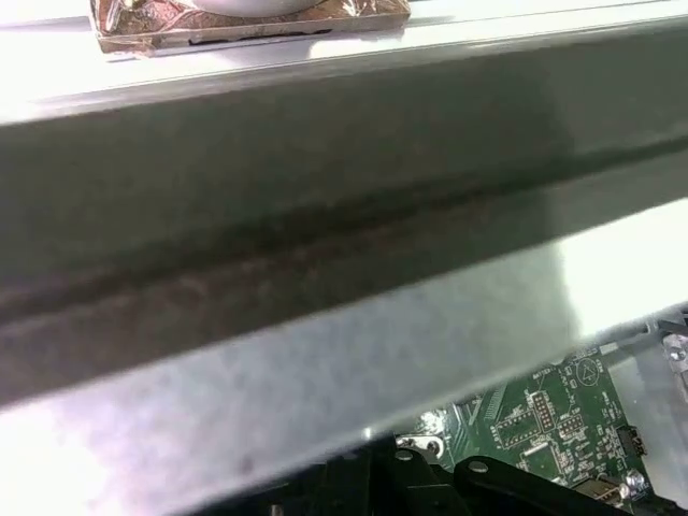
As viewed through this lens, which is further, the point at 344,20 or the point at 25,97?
the point at 344,20

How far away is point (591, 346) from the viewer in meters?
0.201

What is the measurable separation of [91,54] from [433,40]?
177 millimetres

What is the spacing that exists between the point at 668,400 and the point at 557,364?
8.1 centimetres

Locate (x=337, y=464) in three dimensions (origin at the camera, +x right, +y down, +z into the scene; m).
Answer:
(-0.001, 0.050, 0.105)

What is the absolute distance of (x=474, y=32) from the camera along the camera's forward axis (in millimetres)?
247

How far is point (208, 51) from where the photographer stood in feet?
0.687

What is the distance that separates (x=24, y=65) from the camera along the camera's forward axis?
7.38 inches

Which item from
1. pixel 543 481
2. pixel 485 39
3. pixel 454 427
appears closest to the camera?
pixel 543 481

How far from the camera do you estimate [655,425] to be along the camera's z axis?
0.216 meters

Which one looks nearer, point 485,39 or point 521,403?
point 521,403

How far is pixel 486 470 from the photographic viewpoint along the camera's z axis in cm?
10.6

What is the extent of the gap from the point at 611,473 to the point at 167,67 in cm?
28.0

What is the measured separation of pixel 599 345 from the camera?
0.201 metres

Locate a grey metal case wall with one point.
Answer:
[323,269]

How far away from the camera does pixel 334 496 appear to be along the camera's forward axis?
0.090 metres

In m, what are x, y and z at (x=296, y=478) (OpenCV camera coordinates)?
(-0.011, 0.052, 0.103)

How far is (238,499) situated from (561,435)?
153 millimetres
